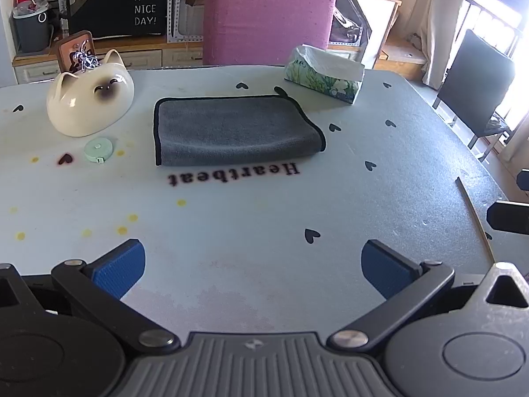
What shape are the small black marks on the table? Heart-shaped.
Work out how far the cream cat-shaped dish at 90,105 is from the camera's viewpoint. The camera is 50.9 cm from the cream cat-shaped dish at 90,105.
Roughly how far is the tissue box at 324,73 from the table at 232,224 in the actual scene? That's roughly 41.2 cm.
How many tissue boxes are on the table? Just one.
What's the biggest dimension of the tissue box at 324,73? Looks like 17.4 cm.
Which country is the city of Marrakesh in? Marrakesh is in Morocco.
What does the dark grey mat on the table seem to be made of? It seems to be made of fabric.
